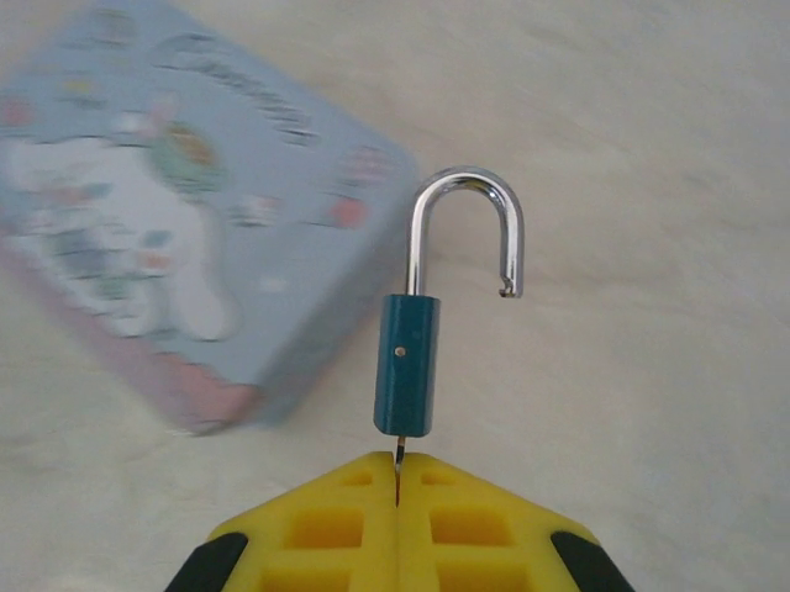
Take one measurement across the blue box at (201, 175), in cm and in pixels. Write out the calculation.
Real size ≈ 12.7 cm
Edges: (77, 338), (280, 73)
Size in the image = √((280 - 77)² + (338 - 73)²) = 334 px
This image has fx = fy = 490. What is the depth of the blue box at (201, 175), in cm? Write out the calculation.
Depth = focal length · real size / size in the image = 490 · 12.7 / 334 = 18.6 cm
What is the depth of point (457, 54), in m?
0.284
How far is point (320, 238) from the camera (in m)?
0.174
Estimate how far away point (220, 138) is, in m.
0.188
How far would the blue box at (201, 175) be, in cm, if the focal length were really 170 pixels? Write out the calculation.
Depth = focal length · real size / size in the image = 170 · 12.7 / 334 = 6.5 cm
